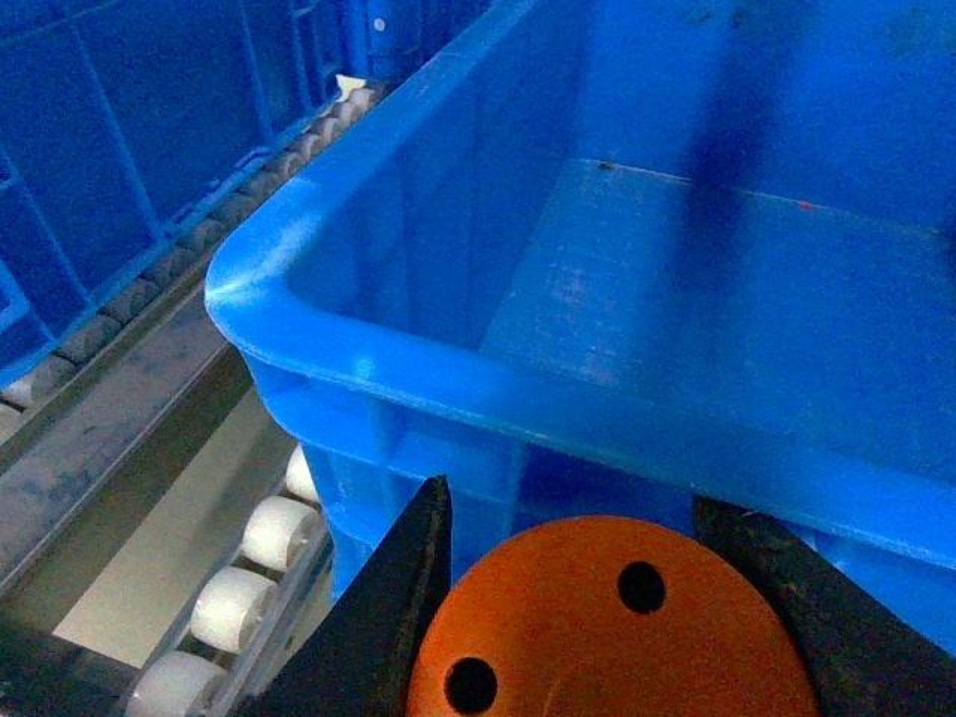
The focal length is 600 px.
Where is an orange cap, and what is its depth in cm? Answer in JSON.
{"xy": [613, 629], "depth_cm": 6.8}
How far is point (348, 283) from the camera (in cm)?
15.1
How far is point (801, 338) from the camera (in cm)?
36.0
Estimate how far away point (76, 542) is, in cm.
24.4
